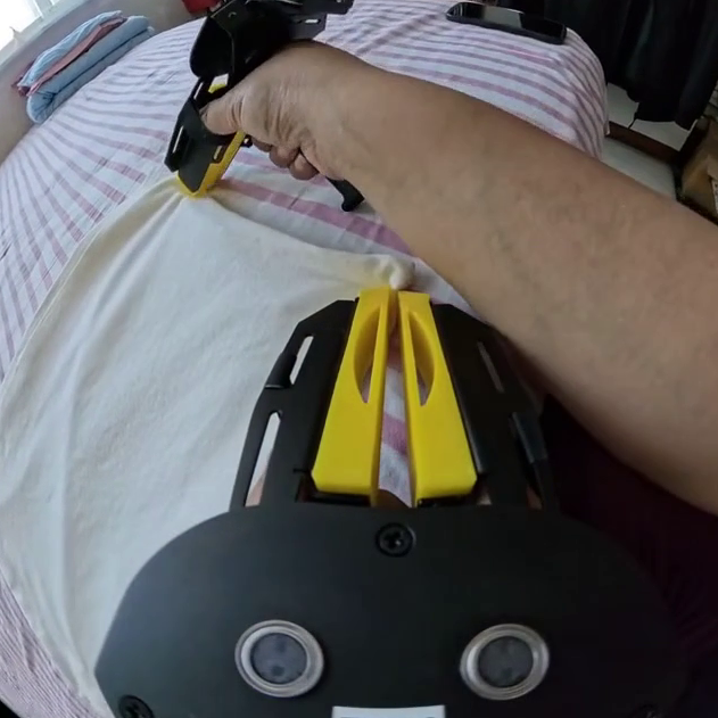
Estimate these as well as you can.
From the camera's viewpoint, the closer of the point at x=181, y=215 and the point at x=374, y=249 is the point at x=374, y=249.
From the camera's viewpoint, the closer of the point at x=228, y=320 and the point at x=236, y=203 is the point at x=228, y=320.
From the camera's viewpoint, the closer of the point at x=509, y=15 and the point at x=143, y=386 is the point at x=143, y=386.
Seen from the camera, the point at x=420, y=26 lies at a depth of 400 mm.
